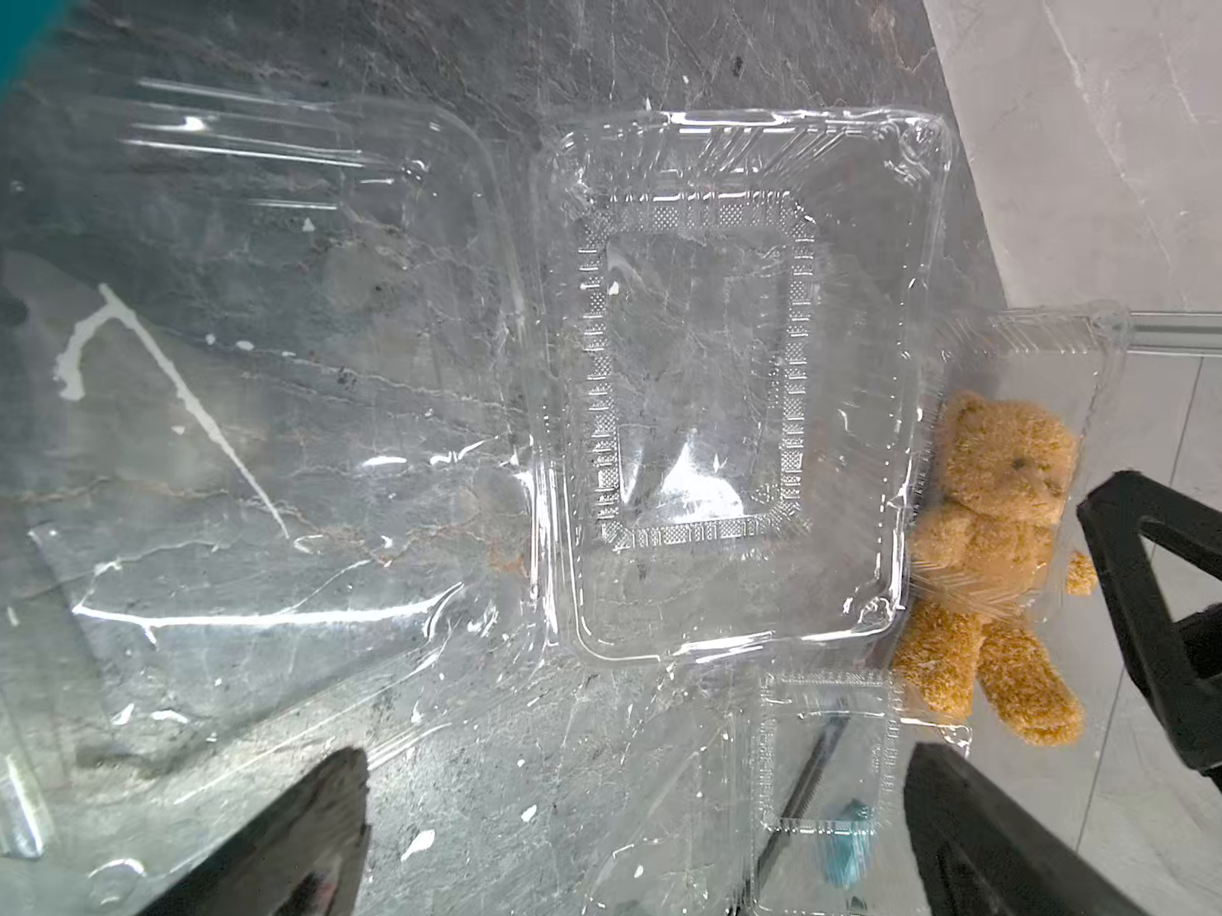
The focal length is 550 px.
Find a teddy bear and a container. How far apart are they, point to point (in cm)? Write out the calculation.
Teddy bear: pixel (1008, 451), depth ≈ 50.6 cm
Container: pixel (739, 235), depth ≈ 28.0 cm
Gap in the image plane ≈ 30.2 cm
Depth gap = 50.6 − 28.0 = 22.6 cm
Distance = √(gap in the image plane² + depth gap²) = √(30.2² + 22.6²) = 37.7 cm
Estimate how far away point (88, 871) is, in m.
0.143
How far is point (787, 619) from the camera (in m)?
0.394
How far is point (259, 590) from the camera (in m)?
0.158
